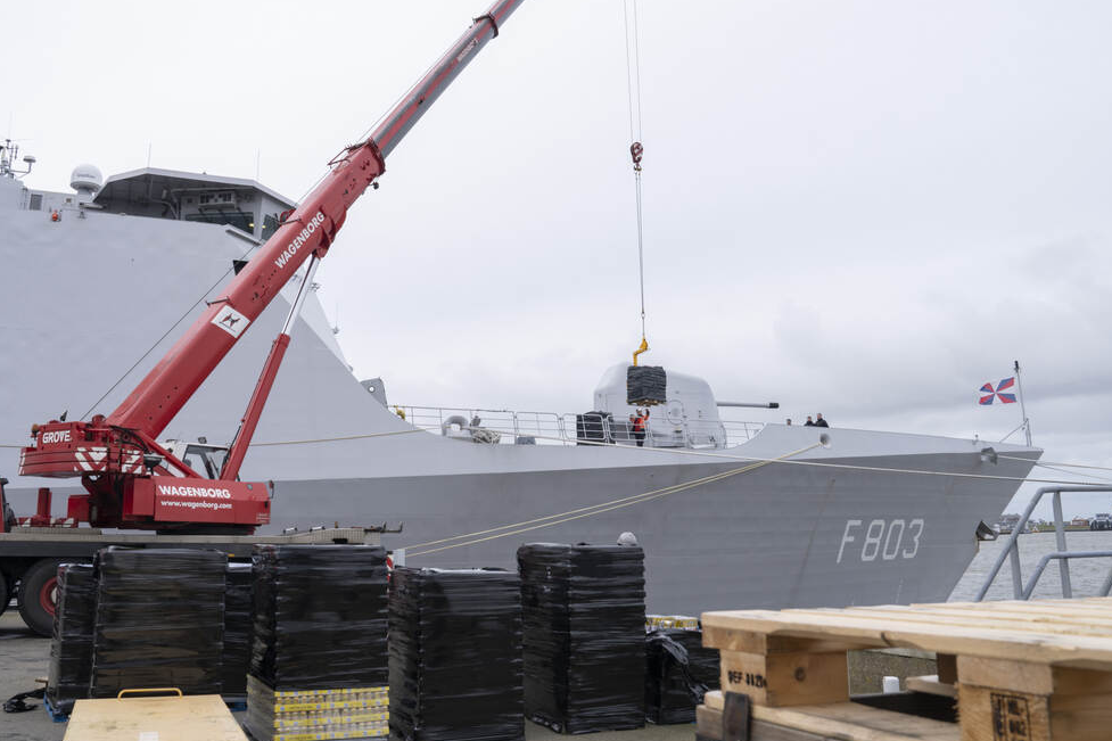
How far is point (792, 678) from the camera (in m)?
2.197
